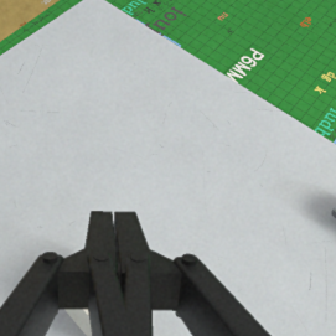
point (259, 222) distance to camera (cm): 31
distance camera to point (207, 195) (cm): 32
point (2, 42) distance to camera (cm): 36
